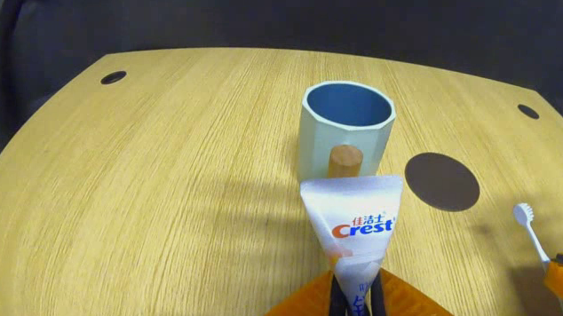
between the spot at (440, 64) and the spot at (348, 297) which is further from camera the spot at (440, 64)
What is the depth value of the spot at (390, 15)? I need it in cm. 47.4 cm
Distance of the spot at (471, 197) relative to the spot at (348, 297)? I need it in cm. 25.7 cm
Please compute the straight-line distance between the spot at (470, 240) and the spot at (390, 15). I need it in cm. 49.1 cm
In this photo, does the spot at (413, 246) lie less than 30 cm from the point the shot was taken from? yep
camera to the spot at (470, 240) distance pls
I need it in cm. 24.0 cm
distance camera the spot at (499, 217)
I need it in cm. 25.5 cm
